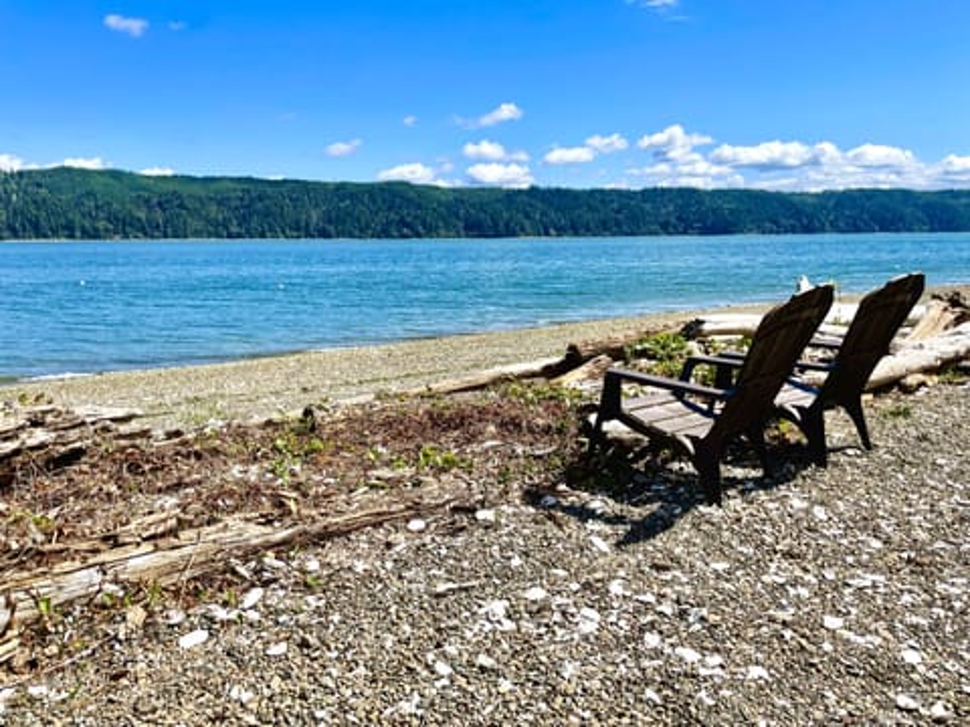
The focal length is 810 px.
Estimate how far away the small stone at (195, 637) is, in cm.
410.9
